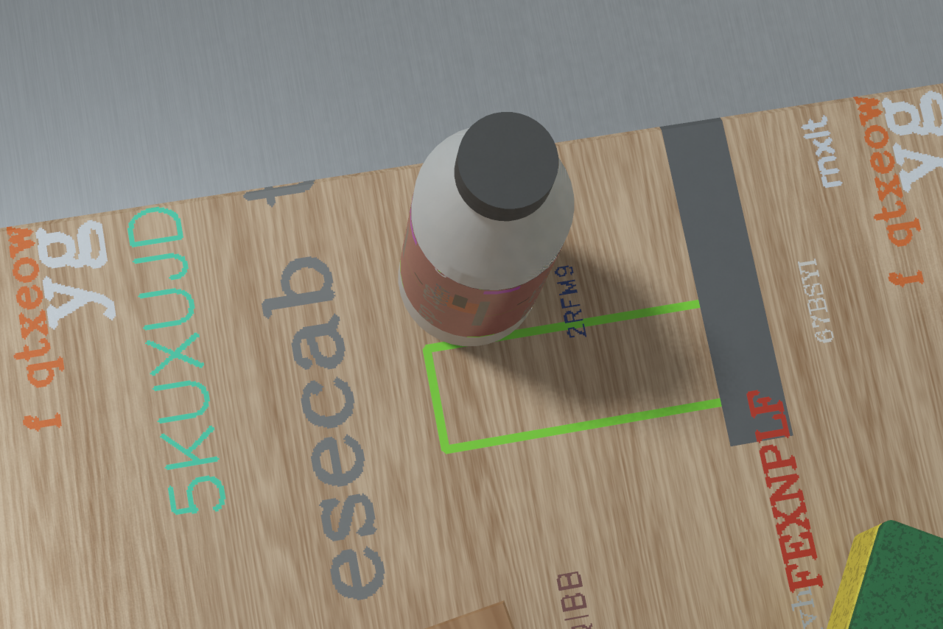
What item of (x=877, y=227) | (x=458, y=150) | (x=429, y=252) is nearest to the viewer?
(x=458, y=150)

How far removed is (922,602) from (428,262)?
20.2 cm

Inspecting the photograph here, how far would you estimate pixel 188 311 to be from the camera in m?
0.71

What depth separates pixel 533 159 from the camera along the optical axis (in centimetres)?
58.9

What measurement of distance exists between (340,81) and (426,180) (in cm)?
106.7

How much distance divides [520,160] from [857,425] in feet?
0.66

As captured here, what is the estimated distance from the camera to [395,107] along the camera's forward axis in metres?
1.67

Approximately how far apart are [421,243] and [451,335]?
7.8 cm

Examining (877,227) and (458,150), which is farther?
(877,227)

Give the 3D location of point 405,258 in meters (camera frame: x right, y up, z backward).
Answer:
(-0.022, 0.019, -0.678)

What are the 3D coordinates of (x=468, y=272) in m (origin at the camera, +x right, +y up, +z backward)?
(-0.001, 0.013, -0.622)

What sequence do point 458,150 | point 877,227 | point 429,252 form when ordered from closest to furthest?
point 458,150 → point 429,252 → point 877,227

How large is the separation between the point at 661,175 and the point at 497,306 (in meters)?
0.11

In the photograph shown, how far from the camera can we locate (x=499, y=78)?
168.6cm

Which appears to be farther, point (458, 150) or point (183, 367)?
point (183, 367)

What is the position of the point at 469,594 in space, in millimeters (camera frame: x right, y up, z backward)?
(-1, -97, -695)

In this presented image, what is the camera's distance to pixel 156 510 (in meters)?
0.69

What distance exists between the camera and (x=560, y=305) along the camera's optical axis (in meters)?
0.72

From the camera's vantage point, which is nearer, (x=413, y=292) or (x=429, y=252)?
(x=429, y=252)

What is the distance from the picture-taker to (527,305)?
683mm

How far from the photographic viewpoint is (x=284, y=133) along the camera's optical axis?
1658 mm

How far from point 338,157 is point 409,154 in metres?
0.06

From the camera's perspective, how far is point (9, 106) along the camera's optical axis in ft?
5.39
